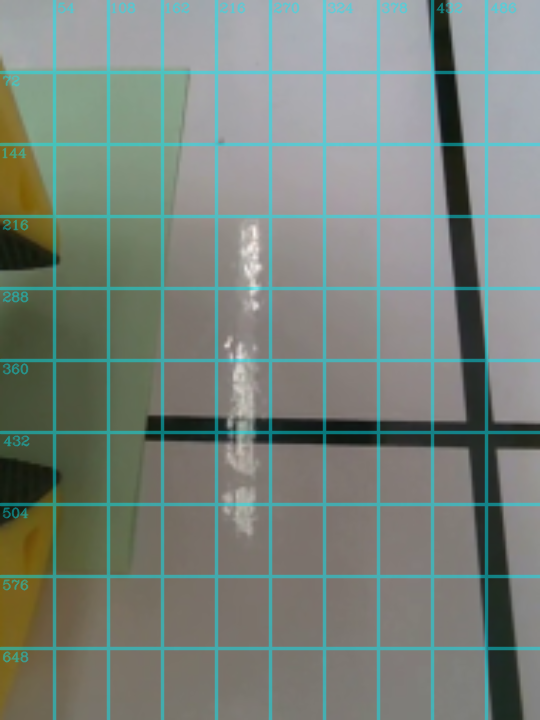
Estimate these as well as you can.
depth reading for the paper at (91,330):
99 mm
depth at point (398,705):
79 mm
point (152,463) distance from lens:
91 mm
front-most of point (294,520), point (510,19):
point (294,520)
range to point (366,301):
100 mm
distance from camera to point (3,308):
101 mm
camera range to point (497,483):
88 mm
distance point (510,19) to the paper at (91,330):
102 mm
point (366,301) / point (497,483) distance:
34 mm
